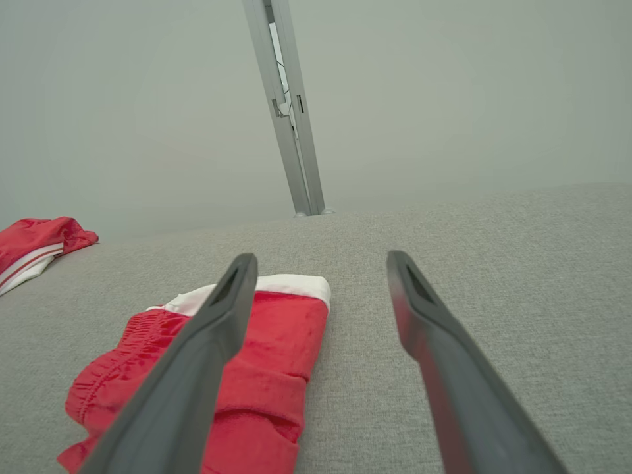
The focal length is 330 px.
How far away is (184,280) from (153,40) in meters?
0.555

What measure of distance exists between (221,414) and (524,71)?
73.5 cm

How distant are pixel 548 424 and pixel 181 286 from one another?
33.4 cm

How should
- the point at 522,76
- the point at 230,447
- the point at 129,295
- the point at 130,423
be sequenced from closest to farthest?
the point at 130,423, the point at 230,447, the point at 129,295, the point at 522,76

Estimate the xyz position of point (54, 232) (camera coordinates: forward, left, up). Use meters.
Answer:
(0.512, 0.428, 0.007)

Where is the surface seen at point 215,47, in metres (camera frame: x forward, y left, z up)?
(0.632, 0.200, 0.378)

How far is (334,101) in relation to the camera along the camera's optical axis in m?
0.661

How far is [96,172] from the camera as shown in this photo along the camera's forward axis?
0.798 metres

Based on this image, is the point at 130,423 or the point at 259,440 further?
the point at 259,440

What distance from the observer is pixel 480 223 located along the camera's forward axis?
371 millimetres

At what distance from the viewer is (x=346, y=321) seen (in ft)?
0.874

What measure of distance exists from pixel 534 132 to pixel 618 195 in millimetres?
311

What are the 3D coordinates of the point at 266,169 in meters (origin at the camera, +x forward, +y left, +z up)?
(0.748, 0.114, 0.156)

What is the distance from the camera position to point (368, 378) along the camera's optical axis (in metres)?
0.222

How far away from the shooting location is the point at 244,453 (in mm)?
162

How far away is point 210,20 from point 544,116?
0.677m

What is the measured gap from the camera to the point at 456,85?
62.3 cm

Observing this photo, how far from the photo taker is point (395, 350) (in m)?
0.236

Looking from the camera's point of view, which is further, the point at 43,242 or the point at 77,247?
the point at 77,247

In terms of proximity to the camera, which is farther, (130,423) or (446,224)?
(446,224)

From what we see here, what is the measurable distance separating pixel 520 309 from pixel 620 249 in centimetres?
13.6

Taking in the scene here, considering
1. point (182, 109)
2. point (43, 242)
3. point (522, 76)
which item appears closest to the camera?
point (43, 242)

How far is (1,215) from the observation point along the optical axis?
0.902 meters
